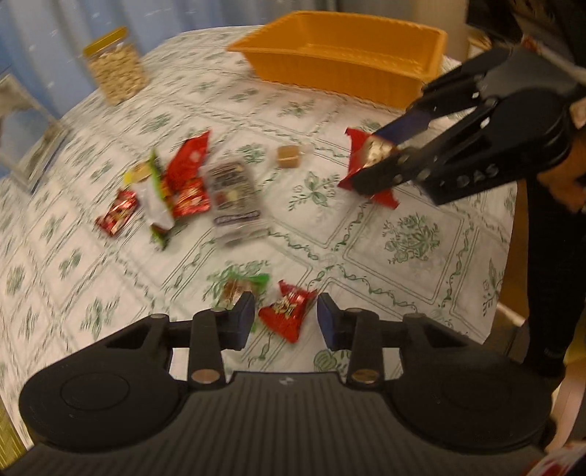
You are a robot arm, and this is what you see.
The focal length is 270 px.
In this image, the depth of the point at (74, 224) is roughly 25.0 cm.
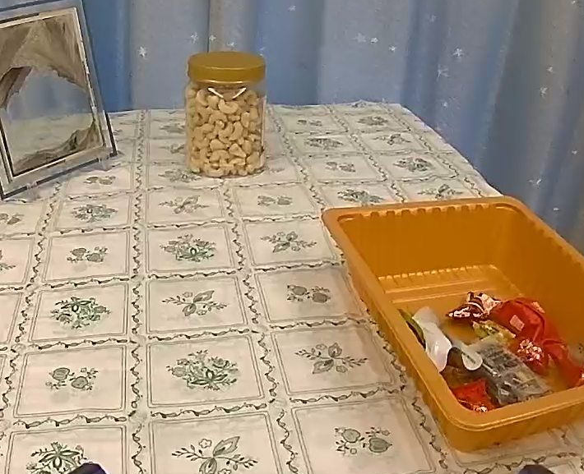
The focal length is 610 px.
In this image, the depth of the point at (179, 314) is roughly 50.5 cm.
